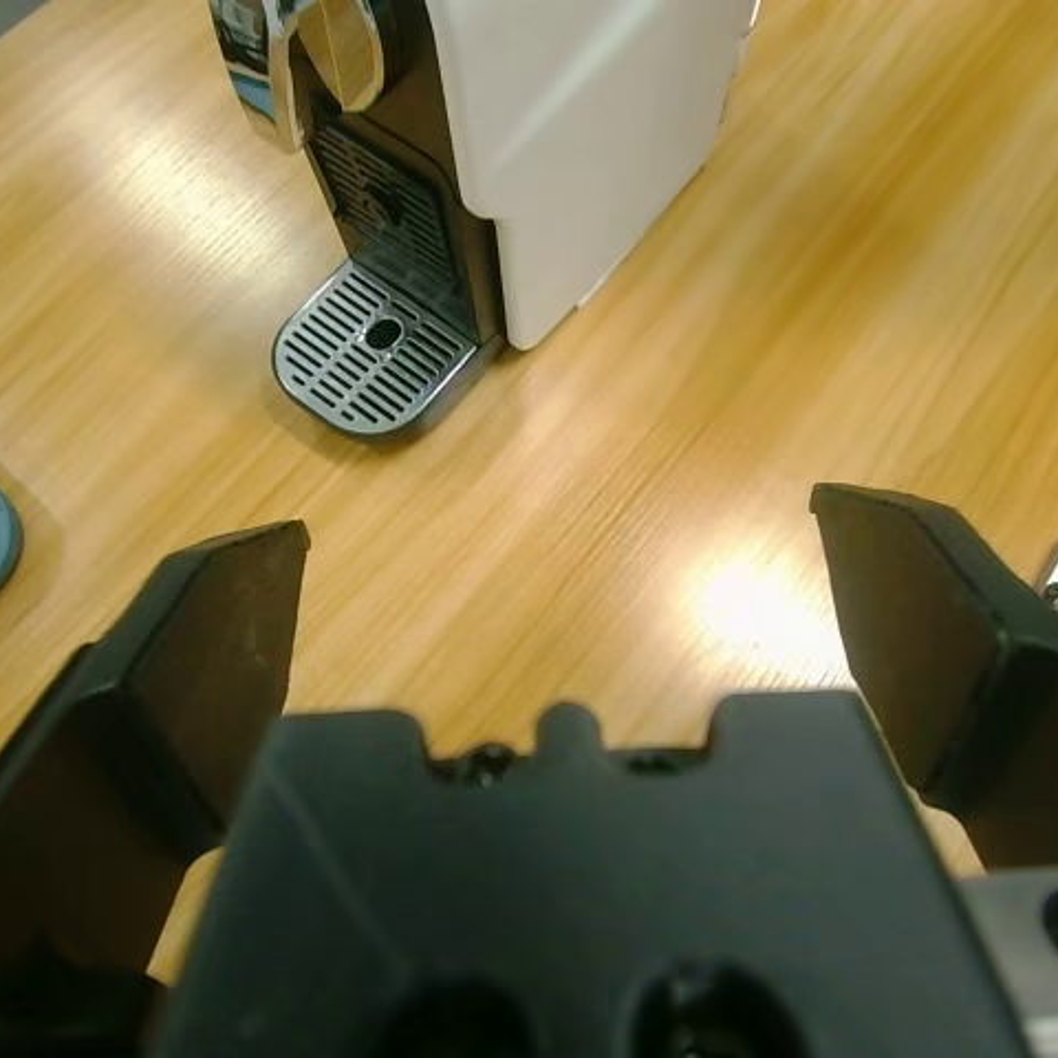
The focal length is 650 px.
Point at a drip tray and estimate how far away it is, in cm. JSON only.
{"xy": [364, 358], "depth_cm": 31.5}
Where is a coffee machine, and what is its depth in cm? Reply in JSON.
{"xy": [497, 144], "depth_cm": 21.4}
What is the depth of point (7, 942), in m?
0.060
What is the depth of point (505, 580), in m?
0.313
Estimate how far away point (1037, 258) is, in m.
0.367
